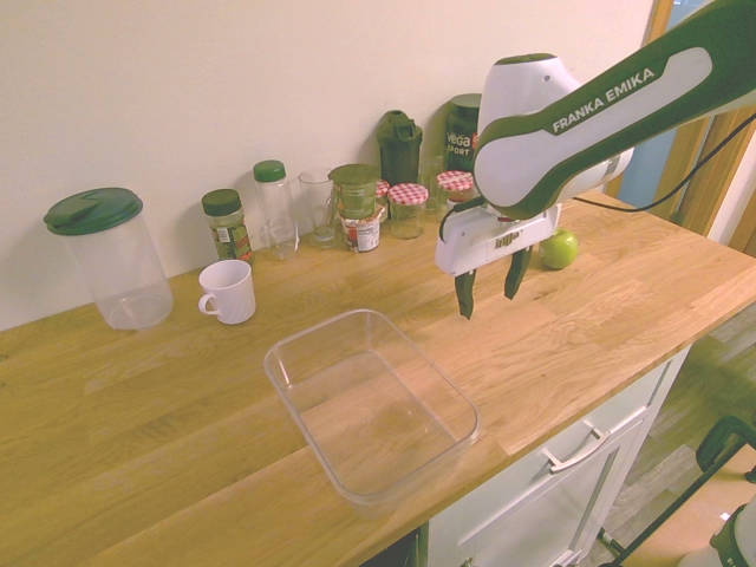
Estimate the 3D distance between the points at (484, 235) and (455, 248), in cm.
5.0
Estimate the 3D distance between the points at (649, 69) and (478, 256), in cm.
31.3
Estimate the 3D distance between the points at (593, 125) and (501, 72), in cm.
17.5
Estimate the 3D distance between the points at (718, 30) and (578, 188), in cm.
16.8
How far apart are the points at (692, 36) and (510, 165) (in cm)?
15.5
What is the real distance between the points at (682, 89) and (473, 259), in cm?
31.8
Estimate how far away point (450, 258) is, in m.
0.584
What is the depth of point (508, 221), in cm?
59.1
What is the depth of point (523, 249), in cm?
66.8
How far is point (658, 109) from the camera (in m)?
0.329
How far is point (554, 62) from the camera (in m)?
0.485
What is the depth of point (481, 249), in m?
0.605
